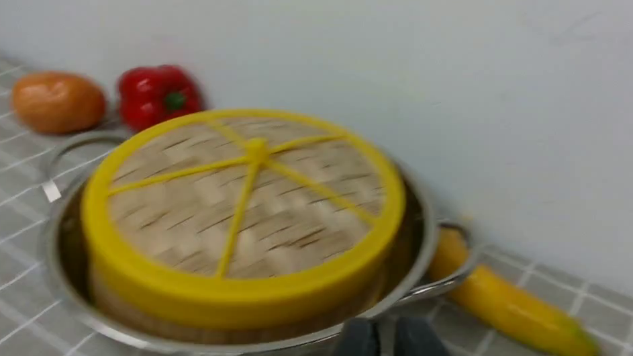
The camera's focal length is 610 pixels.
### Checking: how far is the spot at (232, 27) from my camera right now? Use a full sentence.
The spot at (232, 27) has a depth from the camera of 62.2 centimetres.

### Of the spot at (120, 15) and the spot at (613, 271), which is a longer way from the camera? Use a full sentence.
In this photo, of the spot at (120, 15) and the spot at (613, 271), the more distant one is the spot at (120, 15).

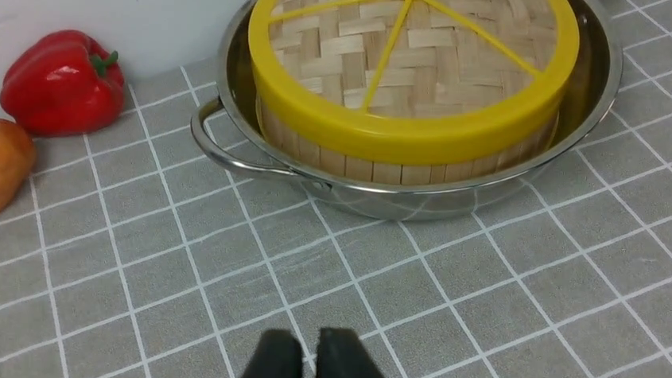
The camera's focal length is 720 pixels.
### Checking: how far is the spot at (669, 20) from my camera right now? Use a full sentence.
The spot at (669, 20) has a depth from the camera of 62.6 centimetres.

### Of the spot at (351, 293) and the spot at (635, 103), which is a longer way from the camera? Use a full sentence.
In this photo, of the spot at (351, 293) and the spot at (635, 103), the more distant one is the spot at (635, 103).

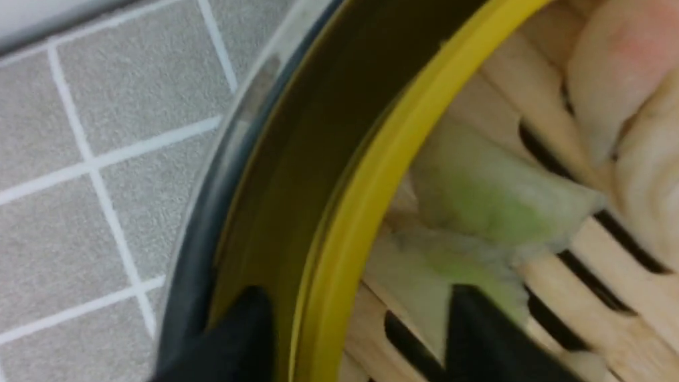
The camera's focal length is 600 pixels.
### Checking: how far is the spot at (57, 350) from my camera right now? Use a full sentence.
The spot at (57, 350) has a depth from the camera of 17.3 centimetres.

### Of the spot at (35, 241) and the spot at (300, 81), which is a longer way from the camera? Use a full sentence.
In this photo, of the spot at (35, 241) and the spot at (300, 81), the more distant one is the spot at (35, 241).

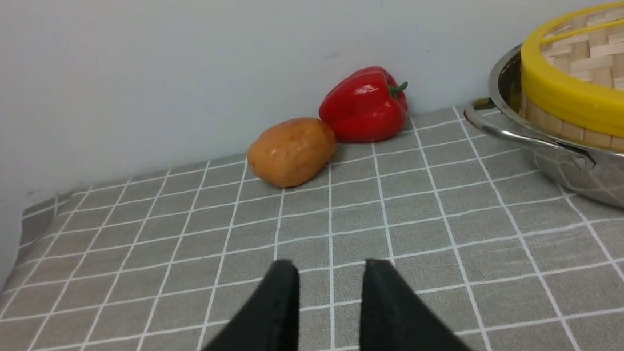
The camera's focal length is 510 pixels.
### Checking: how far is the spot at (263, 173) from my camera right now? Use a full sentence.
The spot at (263, 173) has a depth from the camera of 49.4 centimetres.

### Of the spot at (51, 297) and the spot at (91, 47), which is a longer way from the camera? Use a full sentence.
In this photo, of the spot at (51, 297) and the spot at (91, 47), the more distant one is the spot at (91, 47).

